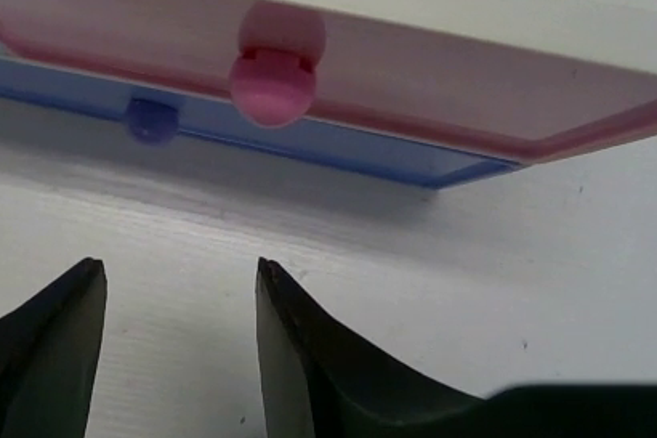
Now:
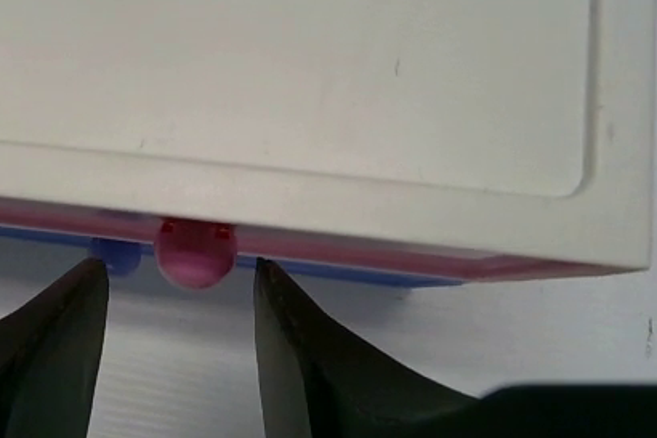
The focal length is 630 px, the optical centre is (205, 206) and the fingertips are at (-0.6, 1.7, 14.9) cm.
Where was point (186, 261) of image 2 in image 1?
[267, 90]
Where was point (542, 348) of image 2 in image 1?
[559, 259]
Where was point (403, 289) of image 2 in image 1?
[430, 190]
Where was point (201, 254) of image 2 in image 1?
[284, 83]
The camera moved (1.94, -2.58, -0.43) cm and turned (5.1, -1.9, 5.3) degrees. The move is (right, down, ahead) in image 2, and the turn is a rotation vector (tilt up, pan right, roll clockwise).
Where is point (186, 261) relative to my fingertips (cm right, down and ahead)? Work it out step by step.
Same point in image 1: (267, 90)
Lens distortion: small
With the camera's turn undone = (267, 90) rotated by (-5.1, 1.9, -5.3) degrees = (279, 141)
Disparity in y = 141 - 261 = -120 px
Pixels from centre = 141 - 206 = -65 px
Depth = (focal length * move down - pixels from centre * move ahead) / disparity = (630 * (-2.58) - (-65) * (-0.43)) / (-120) = (-1625.4 - 27.95) / (-120) = -1653.35 / (-120) = 13.8 cm
Right of the camera = (x - centre x) * depth / focal length = (186 - 205) * 13.8 / 630 = -0.4 cm
Down from the camera = (y - centre y) * depth / focal length = (261 - 206) * 13.8 / 630 = 1.2 cm
Offset = (right, down, depth) - fingertips = (-0.4, 1.2, 13.8) - (-0.6, 1.7, 14.9) = (0.2, -0.5, -1.1) cm
Between the fingers? maybe
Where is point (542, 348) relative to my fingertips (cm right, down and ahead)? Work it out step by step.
Same point in image 1: (559, 259)
Lens distortion: small
With the camera's turn undone = (559, 259) rotated by (-5.1, 1.9, -5.3) degrees = (597, 283)
Disparity in y = 283 - 348 = -65 px
Pixels from centre = 283 - 206 = 77 px
Depth = (focal length * move down - pixels from centre * move ahead) / disparity = (630 * (-2.58) - 77 * (-0.43)) / (-65) = (-1625.4 - (-33.11)) / (-65) = -1592.29 / (-65) = 24.5 cm
Right of the camera ≈ 13.2 cm
Down from the camera ≈ 5.6 cm
Offset = (right, down, depth) - fingertips = (13.2, 5.6, 24.5) - (-0.6, 1.7, 14.9) = (13.8, 3.9, 9.6) cm
Between the fingers? no
